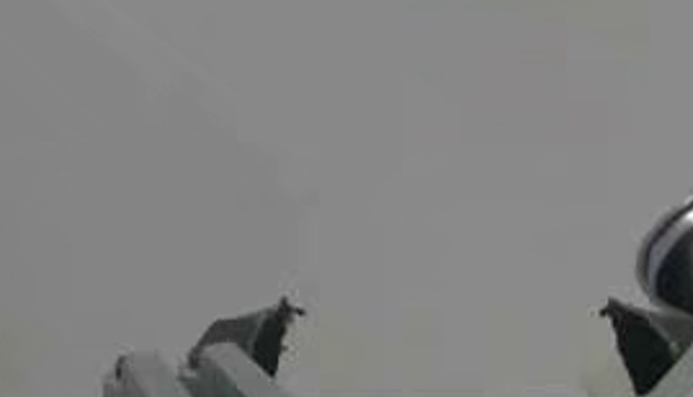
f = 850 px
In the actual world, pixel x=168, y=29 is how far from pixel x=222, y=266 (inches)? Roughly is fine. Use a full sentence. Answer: distance from pixel x=168, y=29 to pixel x=222, y=266 is roughly 7 in
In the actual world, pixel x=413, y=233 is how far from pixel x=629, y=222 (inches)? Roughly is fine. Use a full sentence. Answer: distance from pixel x=413, y=233 to pixel x=629, y=222 is roughly 7 in
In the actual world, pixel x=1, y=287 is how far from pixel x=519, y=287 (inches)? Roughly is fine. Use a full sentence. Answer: distance from pixel x=1, y=287 to pixel x=519, y=287 is roughly 16 in
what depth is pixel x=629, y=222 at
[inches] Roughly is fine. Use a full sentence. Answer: From the viewpoint of this photo, pixel x=629, y=222 is 27 in away.
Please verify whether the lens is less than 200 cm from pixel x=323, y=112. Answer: Yes
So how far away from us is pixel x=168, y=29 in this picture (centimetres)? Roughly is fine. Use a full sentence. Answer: Along the camera's viewing axis, pixel x=168, y=29 is 64 cm out.
